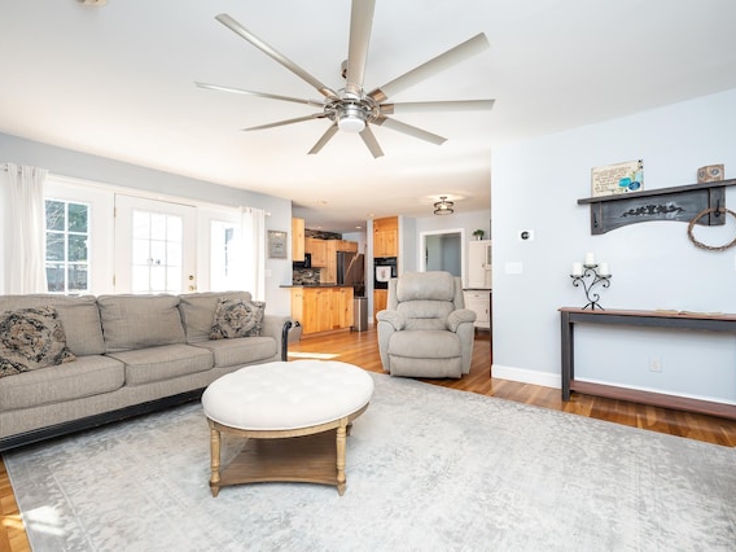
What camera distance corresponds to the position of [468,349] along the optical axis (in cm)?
352

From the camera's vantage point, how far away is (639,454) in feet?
6.55

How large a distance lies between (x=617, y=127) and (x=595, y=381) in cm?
224

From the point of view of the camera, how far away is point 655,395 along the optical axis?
276 centimetres

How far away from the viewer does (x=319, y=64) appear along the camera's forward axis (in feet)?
7.33

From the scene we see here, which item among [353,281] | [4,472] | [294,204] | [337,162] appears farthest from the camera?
[353,281]

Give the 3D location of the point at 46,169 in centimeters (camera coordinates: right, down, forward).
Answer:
(-325, -108, 365)

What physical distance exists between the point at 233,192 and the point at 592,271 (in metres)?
4.77

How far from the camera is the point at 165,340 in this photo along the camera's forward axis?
9.90 feet

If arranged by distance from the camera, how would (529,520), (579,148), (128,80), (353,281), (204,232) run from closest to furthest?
1. (529,520)
2. (128,80)
3. (579,148)
4. (204,232)
5. (353,281)

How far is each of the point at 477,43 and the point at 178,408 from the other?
3.13 meters

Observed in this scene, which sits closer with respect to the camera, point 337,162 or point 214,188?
point 337,162

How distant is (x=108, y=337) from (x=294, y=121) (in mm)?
2239

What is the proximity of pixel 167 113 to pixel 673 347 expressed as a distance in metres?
4.56

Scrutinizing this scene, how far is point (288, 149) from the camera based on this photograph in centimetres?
375

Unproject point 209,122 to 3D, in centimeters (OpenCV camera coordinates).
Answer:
(-139, -135, 313)

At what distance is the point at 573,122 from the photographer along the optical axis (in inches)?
121

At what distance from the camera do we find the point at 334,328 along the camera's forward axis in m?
6.94

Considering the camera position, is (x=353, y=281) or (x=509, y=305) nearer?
(x=509, y=305)

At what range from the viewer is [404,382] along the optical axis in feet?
11.2

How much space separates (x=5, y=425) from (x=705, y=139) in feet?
16.4

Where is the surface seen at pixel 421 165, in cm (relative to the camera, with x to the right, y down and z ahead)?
(65, -134, 425)

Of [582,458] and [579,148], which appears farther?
[579,148]
